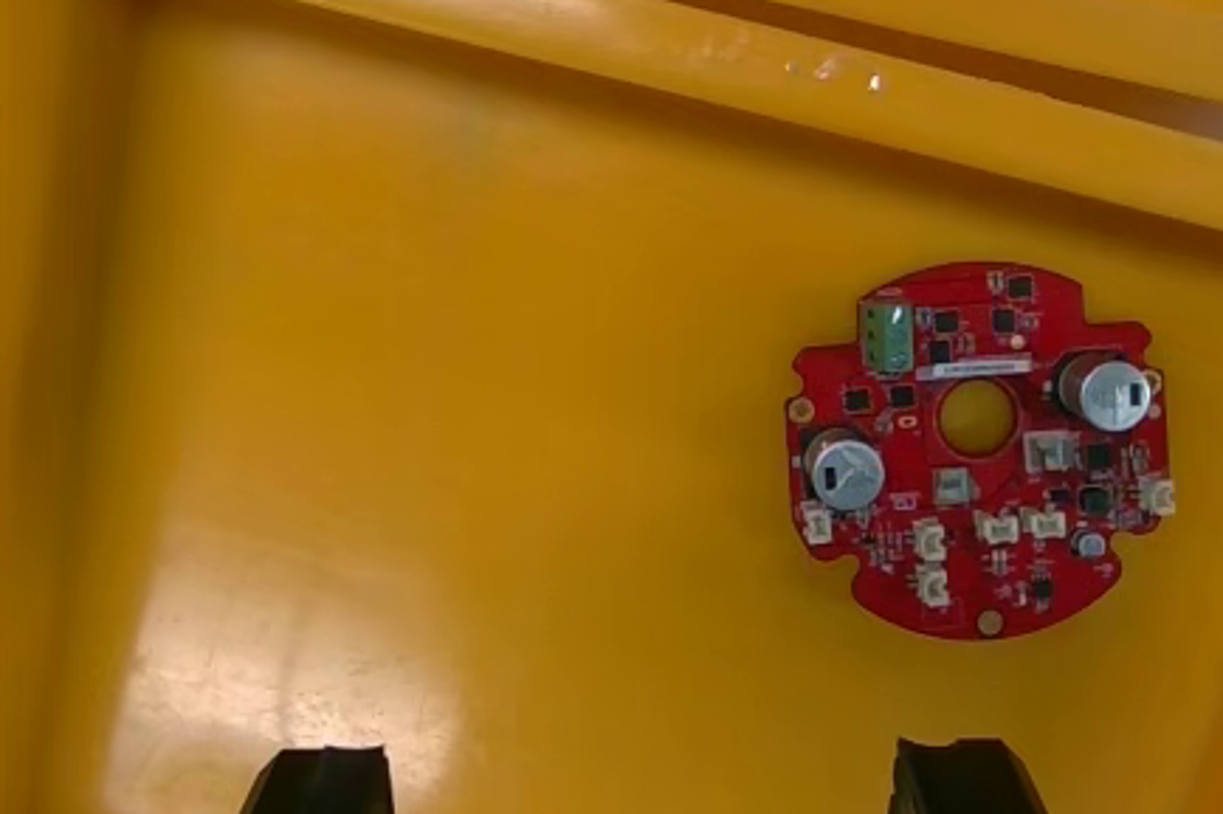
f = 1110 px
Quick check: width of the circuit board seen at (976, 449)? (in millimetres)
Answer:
90 millimetres.
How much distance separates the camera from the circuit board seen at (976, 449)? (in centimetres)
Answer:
26.9 centimetres.
